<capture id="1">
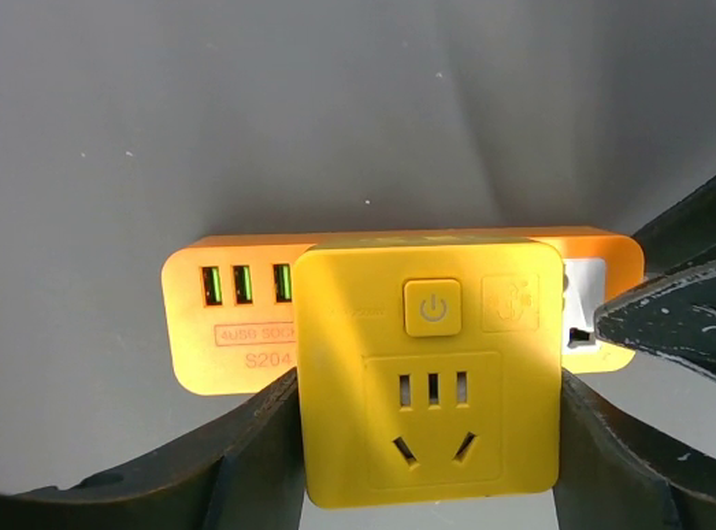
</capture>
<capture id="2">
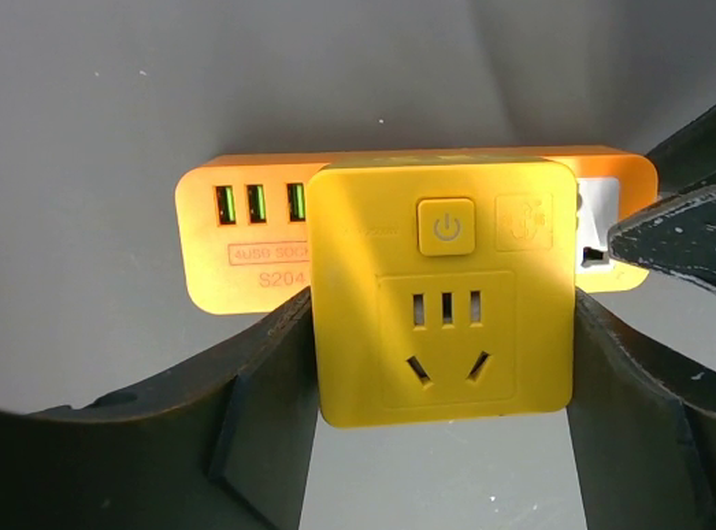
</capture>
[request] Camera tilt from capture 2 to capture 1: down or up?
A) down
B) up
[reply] B
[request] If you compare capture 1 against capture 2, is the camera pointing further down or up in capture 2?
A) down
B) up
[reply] A
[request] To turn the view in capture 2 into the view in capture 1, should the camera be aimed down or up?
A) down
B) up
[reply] B
